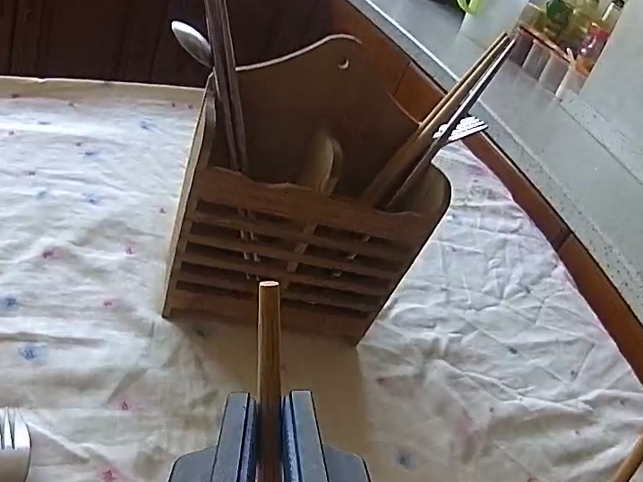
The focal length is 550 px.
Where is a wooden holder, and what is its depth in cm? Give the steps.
Location: (336, 255)
Edges: (296, 330), (333, 36)
Size in the image = √((333 − 296)² + (330 − 36)²) = 296 px
Real size ≈ 19.0 cm
Distance = focal length × real size / size in the image = 550 × 19.0 / 296 = 35.3 cm
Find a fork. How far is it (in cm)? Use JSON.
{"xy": [3, 436], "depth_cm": 24.8}
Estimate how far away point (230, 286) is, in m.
0.340
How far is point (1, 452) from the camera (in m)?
0.239
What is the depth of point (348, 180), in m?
0.352
